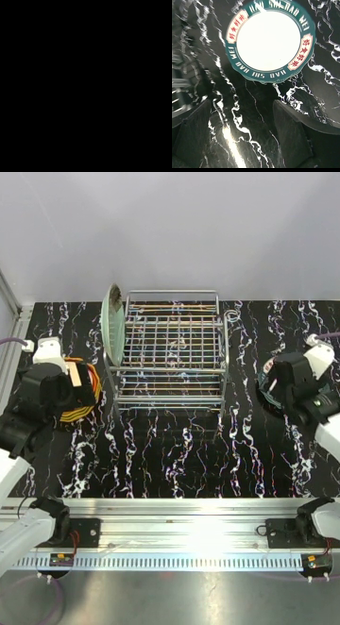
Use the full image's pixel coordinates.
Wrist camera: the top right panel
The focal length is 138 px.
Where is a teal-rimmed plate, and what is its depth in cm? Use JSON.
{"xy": [269, 40], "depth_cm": 32.4}
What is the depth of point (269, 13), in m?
0.326
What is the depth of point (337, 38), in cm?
30.7
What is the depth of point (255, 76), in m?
0.307
